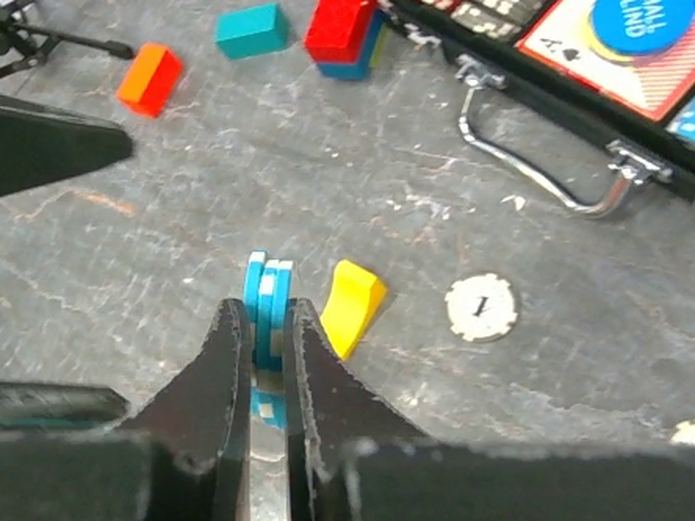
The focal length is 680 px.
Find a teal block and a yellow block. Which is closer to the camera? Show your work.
Teal block: pixel (251, 28), depth ≈ 49.7 cm
Yellow block: pixel (357, 294), depth ≈ 39.2 cm
Comparison: 39.2 < 49.7
Answer: yellow block
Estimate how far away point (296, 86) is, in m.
0.492
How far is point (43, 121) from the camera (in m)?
0.212
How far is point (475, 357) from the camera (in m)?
0.369
